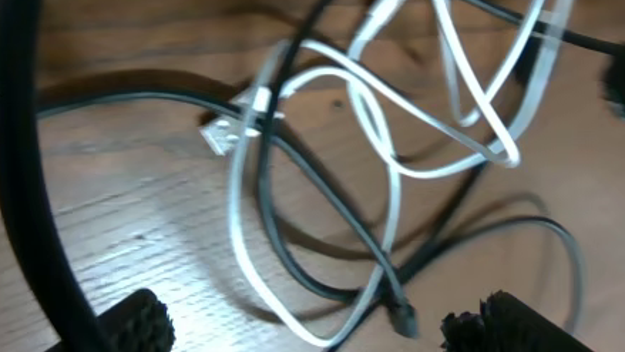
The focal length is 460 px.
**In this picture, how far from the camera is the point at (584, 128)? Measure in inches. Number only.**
10

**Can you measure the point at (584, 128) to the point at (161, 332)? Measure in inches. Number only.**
9

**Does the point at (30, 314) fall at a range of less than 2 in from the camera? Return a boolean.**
False

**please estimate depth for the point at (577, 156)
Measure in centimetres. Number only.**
25

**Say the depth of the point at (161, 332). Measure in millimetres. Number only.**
101

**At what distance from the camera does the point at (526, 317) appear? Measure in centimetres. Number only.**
8

